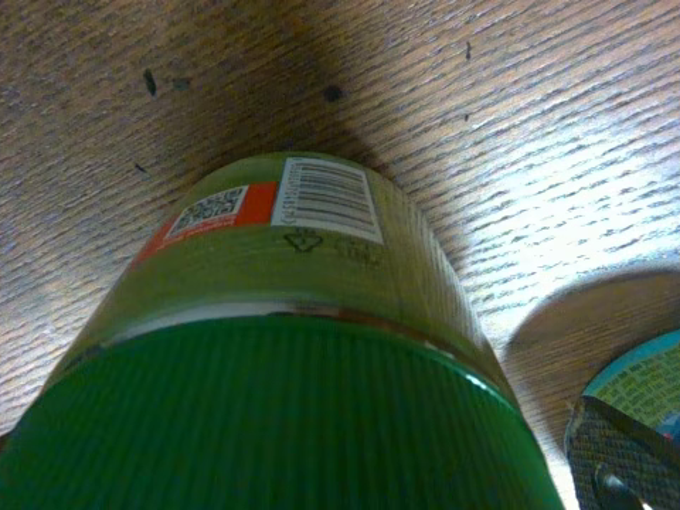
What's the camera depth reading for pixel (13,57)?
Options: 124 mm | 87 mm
87 mm
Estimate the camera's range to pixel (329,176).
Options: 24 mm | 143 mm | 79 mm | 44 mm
79 mm
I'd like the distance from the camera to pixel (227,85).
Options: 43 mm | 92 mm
92 mm
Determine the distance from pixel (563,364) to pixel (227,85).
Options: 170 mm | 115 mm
115 mm
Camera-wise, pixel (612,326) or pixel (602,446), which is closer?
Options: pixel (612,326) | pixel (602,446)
pixel (602,446)
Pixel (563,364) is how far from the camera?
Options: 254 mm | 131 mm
131 mm
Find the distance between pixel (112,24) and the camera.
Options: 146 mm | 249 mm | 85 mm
85 mm
